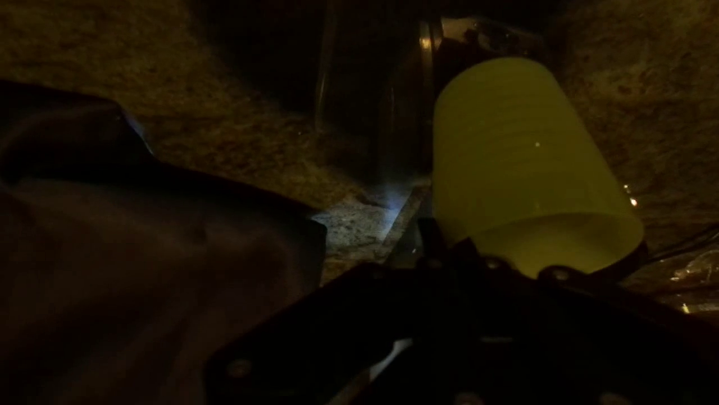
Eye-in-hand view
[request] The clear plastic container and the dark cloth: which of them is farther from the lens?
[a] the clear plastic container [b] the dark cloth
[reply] [b]
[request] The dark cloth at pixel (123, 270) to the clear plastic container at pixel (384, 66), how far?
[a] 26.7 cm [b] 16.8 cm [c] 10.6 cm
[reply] [a]
